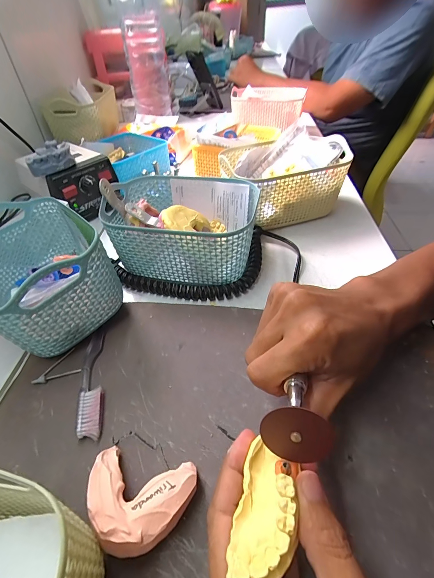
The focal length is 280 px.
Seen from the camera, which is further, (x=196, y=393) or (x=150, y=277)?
(x=150, y=277)

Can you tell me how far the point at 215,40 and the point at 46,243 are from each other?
6.591 ft

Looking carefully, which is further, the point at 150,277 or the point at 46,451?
the point at 150,277

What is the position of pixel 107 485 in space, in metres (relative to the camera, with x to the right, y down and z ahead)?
(-0.068, 0.120, 0.173)

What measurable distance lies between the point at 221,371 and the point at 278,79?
89.7 centimetres

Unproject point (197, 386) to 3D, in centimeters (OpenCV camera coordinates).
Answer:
(-1.8, 8.4, 24.5)

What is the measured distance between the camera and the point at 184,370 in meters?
0.255

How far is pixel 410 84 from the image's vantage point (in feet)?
2.547

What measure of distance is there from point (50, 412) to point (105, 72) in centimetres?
81.0

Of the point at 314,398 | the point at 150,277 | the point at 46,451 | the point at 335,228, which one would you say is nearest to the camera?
the point at 314,398

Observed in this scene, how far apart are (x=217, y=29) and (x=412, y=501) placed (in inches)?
85.07

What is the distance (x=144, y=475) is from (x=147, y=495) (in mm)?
31

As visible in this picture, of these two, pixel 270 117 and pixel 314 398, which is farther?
pixel 270 117

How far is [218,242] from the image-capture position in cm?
27.2

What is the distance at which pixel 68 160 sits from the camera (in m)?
0.384

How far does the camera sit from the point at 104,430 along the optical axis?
22.1cm

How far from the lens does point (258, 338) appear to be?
19.8cm

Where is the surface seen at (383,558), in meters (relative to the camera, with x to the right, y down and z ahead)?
(0.095, 0.155, 0.171)

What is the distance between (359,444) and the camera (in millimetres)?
211

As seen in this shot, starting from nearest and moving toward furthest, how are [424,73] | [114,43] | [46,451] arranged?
[46,451] → [114,43] → [424,73]

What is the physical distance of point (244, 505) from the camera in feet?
0.471

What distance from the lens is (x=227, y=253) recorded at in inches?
11.21

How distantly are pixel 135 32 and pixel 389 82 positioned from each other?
633mm
